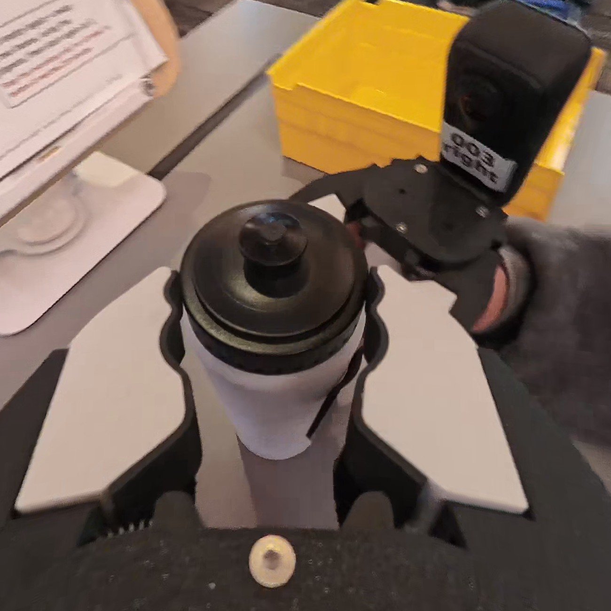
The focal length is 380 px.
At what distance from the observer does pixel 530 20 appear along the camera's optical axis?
5.13 inches

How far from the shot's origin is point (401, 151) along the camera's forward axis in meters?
0.37

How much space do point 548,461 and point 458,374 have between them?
2.2 centimetres

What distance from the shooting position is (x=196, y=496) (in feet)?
0.90

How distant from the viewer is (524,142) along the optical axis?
6.06 inches

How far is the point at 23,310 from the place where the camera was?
0.33m

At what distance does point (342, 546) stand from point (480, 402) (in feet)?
0.14

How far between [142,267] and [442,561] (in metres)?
0.37

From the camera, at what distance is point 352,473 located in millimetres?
78

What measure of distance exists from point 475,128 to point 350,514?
165 millimetres

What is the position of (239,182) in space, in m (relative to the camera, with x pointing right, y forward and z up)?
(-0.079, 0.435, 0.144)

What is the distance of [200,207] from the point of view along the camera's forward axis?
0.41 m

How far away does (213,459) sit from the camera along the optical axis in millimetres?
288

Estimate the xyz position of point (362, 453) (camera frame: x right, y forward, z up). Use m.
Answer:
(0.010, 0.073, -0.028)

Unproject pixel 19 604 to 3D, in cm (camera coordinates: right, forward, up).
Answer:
(-3.4, 4.3, -3.6)

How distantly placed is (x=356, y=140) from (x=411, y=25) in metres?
0.20

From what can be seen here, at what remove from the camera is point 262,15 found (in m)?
0.63
